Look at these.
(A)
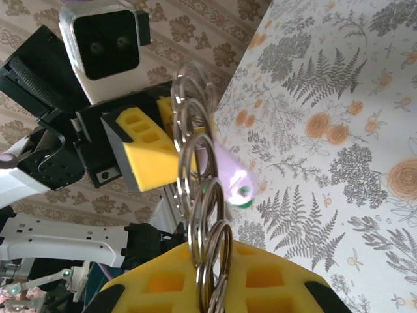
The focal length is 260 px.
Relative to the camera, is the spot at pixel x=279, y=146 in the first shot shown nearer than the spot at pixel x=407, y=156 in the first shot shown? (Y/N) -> N
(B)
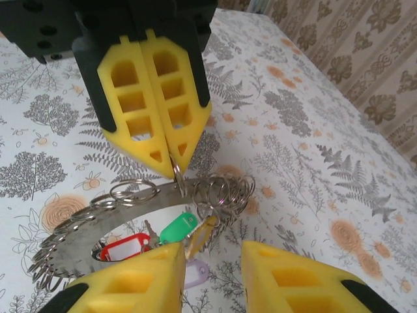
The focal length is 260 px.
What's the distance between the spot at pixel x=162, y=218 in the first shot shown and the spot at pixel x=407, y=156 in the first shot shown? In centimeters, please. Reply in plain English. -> About 64.4 centimetres.
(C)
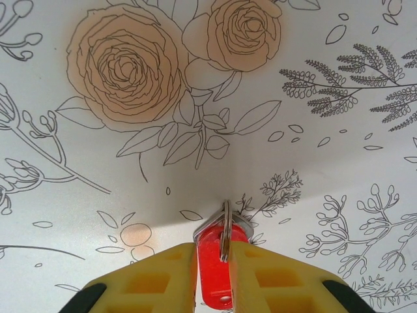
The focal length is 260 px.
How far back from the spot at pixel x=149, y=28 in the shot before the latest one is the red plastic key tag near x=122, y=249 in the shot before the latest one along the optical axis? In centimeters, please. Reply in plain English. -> Approximately 13.9 centimetres.
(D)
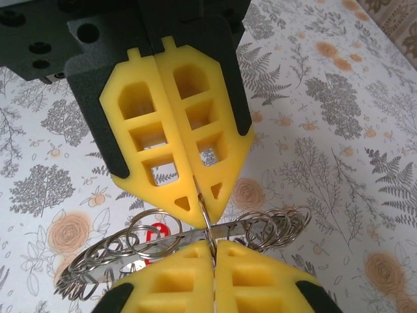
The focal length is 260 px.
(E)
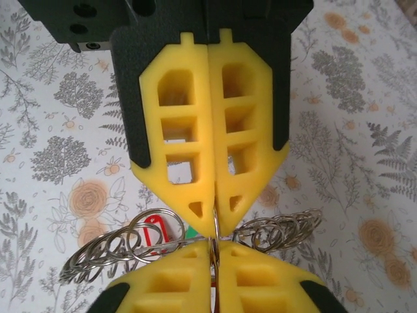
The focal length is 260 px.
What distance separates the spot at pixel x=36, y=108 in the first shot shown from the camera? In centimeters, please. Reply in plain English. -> Approximately 23.5 centimetres.
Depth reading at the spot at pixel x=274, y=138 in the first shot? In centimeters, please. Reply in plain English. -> Around 44.8 centimetres.
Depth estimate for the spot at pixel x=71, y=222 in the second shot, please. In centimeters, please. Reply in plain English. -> Depth: 12.0 centimetres.
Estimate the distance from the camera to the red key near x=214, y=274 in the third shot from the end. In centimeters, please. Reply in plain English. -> Maybe 11.5 centimetres.
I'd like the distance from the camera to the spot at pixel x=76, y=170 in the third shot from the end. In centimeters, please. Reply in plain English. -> 9.4 centimetres, roughly.
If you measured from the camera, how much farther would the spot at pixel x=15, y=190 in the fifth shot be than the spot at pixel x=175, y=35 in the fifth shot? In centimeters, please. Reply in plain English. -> It's 20.2 centimetres farther away.
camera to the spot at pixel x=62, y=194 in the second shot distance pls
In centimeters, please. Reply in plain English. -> Close to 25.9 centimetres.
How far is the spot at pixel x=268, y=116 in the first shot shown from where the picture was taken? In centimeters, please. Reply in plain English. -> About 48.5 centimetres.
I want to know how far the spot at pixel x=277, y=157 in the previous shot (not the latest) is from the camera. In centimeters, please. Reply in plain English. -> Estimated at 33.2 centimetres.
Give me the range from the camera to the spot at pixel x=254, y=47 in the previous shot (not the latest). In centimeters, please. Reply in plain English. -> It's about 43.2 centimetres away.
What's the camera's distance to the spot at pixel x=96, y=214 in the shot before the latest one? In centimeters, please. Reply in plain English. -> Its depth is about 26.8 centimetres.
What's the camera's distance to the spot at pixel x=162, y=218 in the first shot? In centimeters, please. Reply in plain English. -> The depth is 76.6 centimetres.
